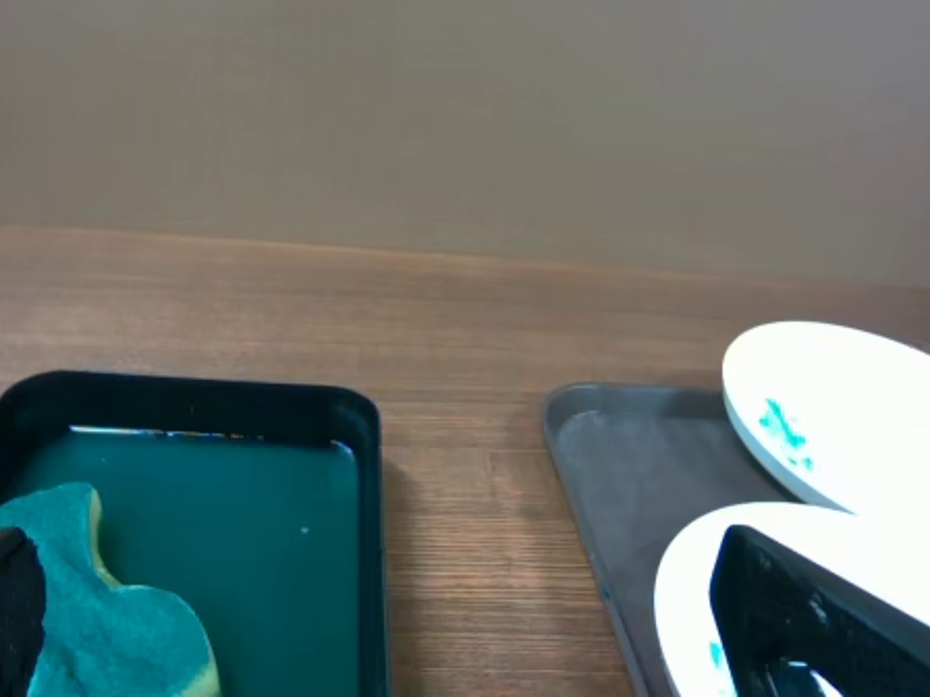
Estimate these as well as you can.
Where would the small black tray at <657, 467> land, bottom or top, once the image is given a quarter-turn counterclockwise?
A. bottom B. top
B. top
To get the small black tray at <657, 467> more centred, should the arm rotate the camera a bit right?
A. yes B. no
A. yes
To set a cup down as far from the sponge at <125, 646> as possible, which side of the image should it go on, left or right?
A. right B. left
A. right
